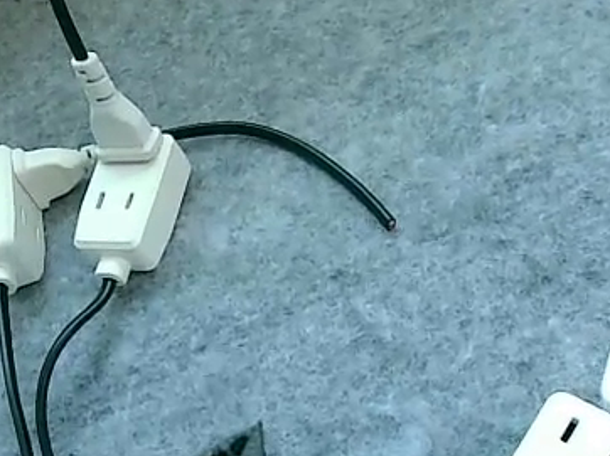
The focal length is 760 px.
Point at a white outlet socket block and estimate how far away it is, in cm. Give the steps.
Location: (130, 209)
Edge pixels: (86, 190), (174, 218)
Apparent size = √((174 - 86)² + (218 - 190)²) = 92 px
Physical size ≈ 3.2 cm
Distance from the camera = focal length × physical size / apparent size = 760 × 3.2 / 92 = 26.4 cm
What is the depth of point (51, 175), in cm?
29.0
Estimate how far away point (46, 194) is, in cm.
29.5
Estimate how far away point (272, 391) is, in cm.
24.0
